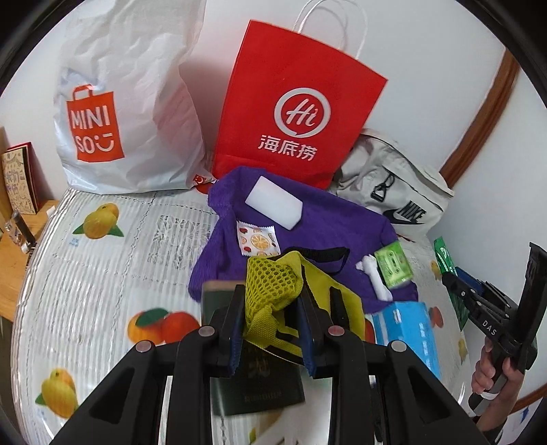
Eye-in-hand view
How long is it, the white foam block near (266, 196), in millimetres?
approximately 83 millimetres
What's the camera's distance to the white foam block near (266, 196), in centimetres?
approximately 30 centimetres
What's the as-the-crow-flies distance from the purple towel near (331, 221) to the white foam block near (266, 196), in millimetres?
approximately 146 millimetres
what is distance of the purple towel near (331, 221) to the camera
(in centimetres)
approximately 38 centimetres
